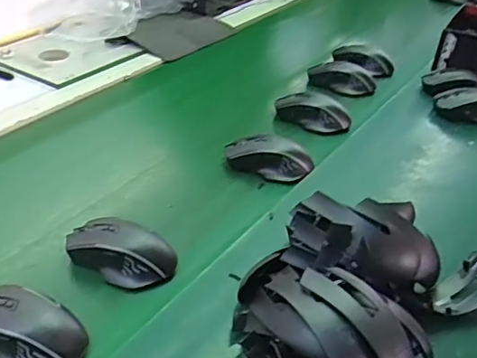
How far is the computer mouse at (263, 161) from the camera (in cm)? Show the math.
Edges: (226, 144), (312, 170)
Real size ≈ 11.9 cm
Size in the image = √((312 - 226)² + (170 - 144)²) = 90 px
Focal length ≈ 540 px
Distance = focal length × real size / size in the image = 540 × 11.9 / 90 = 71.4 cm
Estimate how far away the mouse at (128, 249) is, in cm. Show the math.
Edges: (74, 229), (172, 278)
Real size ≈ 11.4 cm
Size in the image = √((172 - 74)² + (278 - 229)²) = 110 px
Distance = focal length × real size / size in the image = 540 × 11.4 / 110 = 56.0 cm
